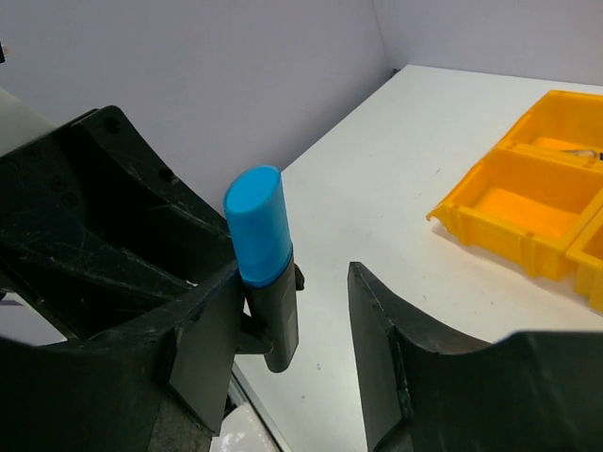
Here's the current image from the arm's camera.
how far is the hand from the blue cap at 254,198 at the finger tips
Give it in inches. 1.9 in
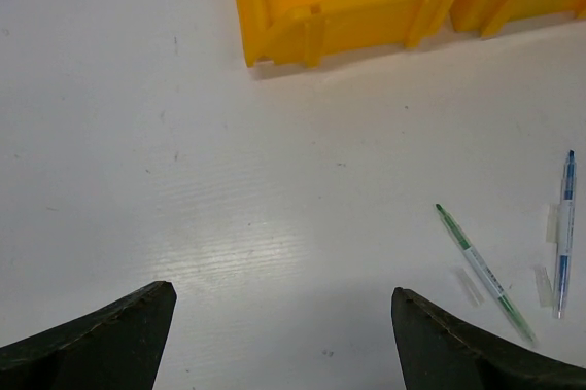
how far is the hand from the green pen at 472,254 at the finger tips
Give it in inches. 9.7 in
